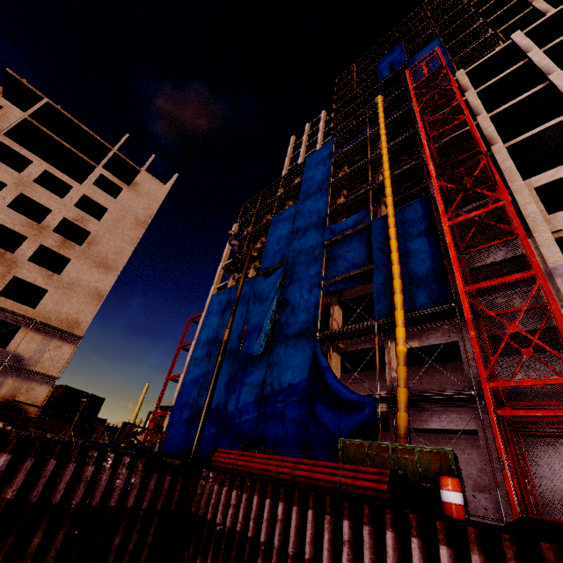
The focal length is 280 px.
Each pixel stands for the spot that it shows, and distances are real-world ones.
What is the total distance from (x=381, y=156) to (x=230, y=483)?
25348 mm

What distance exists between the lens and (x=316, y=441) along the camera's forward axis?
46.8 feet

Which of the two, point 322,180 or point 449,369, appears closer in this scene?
point 449,369

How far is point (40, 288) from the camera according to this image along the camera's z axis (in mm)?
29000

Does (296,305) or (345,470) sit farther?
(296,305)

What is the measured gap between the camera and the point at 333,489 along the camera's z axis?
701 cm

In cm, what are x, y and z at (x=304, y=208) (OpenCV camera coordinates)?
(230, -717, 2780)

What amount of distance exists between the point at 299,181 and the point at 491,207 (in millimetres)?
22009

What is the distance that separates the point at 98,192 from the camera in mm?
34438

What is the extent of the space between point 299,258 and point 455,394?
49.8ft

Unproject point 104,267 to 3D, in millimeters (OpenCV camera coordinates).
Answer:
(-20347, -1565, 32312)

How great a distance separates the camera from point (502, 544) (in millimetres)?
4574

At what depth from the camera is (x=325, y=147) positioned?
105 ft

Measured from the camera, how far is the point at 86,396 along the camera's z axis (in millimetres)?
9695

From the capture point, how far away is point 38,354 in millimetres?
25969

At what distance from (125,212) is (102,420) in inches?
1005

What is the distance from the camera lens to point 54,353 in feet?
88.2

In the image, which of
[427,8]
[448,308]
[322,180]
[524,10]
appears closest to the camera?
[448,308]

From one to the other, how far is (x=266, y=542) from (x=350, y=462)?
3.83 meters

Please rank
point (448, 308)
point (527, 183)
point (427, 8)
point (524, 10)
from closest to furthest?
point (448, 308) → point (527, 183) → point (524, 10) → point (427, 8)

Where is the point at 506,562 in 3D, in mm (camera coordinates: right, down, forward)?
(3559, 4450, 4457)

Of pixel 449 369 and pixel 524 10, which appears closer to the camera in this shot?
pixel 449 369

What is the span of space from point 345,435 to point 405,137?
73.3 ft
